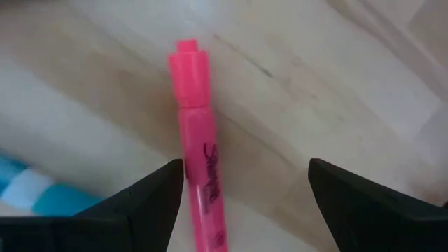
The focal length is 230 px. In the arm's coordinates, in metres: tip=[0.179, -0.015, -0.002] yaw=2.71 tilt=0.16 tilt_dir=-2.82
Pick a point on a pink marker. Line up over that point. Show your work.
Pink marker: pixel (197, 146)
Going straight down, the gripper lands at: (240, 154)
Error right in the image ≈ -0.023 m
Error up in the image ≈ 0.011 m
Image right, in the arm's axes = (cos(yaw), sin(yaw)) = (cos(2.71), sin(2.71)) = (-0.908, 0.418)
Image up, in the arm's axes = (-sin(yaw), cos(yaw)) = (-0.418, -0.908)
Move = error right * image right + error up * image up = -0.023 * (-0.908, 0.418) + 0.011 * (-0.418, -0.908) = (0.016, -0.020) m
New position = tip + move = (0.179, -0.015) + (0.016, -0.020) = (0.195, -0.035) m
Distance to move = sqrt(0.016^2 + (-0.020)^2) = 0.026 m
Lined up before the move (within 0.02 m)? 0.026 >= 0.02, so no
